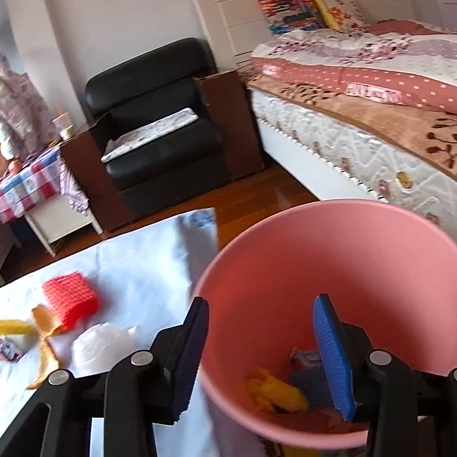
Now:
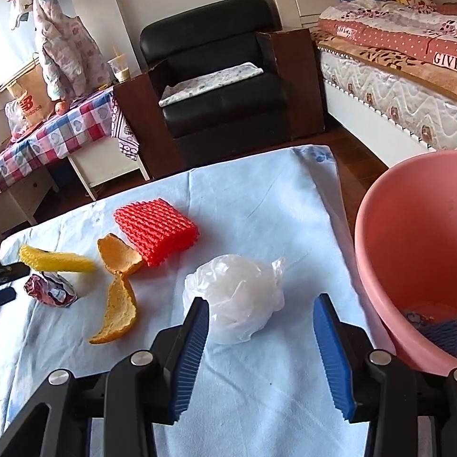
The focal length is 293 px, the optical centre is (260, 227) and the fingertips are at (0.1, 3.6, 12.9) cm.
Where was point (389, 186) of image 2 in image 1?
[248, 246]
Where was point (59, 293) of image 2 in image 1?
[9, 352]
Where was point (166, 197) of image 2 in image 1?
[83, 268]
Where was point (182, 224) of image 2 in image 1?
[87, 295]
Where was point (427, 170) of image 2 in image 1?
[294, 223]
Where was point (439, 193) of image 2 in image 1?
[311, 243]
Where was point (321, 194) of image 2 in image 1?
[191, 261]
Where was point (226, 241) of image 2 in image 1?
[120, 307]
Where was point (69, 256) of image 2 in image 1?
[12, 322]
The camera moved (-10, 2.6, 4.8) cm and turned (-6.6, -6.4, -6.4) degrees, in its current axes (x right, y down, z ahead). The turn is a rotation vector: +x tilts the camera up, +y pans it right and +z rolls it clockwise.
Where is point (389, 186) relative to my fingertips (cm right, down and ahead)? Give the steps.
Same point in image 1: (248, 246)
Lens distortion: too large to triangulate
Depth ≈ 23.2 cm
Right of the camera ≈ 11.1 cm
Down from the camera ≈ -3.5 cm
From the fingertips = (right, down, depth) - fingertips = (11.1, -3.5, 23.2) - (0.1, 3.6, 12.9) = (11.0, -7.1, 10.3) cm
Between the fingers? no
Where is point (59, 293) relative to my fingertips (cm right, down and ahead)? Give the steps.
Same point in image 1: (9, 352)
Lens distortion: too large to triangulate
Depth ≈ 25.5 cm
Right of the camera ≈ -21.7 cm
Down from the camera ≈ 7.1 cm
From the fingertips = (right, down, depth) - fingertips = (-21.7, 7.1, 25.5) - (0.1, 3.6, 12.9) = (-21.8, 3.5, 12.6) cm
Between the fingers? no
